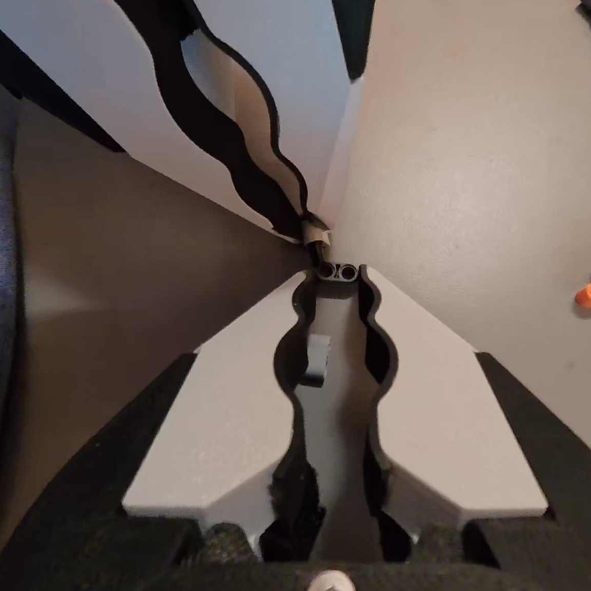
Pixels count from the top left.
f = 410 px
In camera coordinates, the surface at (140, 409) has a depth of eighty-two millimetres.
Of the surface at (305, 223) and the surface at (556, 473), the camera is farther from the surface at (305, 223).
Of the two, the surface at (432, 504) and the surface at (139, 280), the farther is the surface at (139, 280).
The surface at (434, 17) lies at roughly one hundred eighty-two millimetres from the camera.
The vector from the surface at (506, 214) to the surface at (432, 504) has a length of one hundred twenty-five millimetres.
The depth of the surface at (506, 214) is one hundred fifty-three millimetres.
